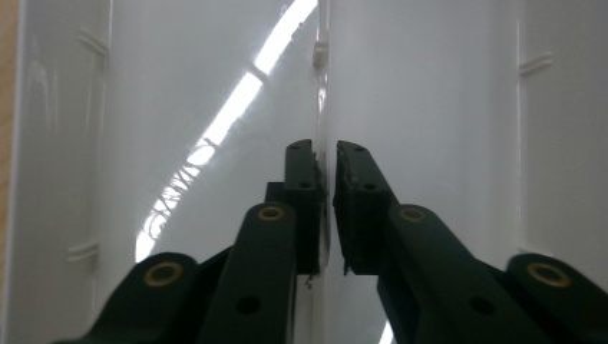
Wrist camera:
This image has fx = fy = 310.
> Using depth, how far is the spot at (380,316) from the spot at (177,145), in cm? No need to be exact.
I'd say 10 centimetres.
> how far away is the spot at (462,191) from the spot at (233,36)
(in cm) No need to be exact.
11 centimetres or so.
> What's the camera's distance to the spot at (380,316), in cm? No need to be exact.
It's about 12 centimetres away.
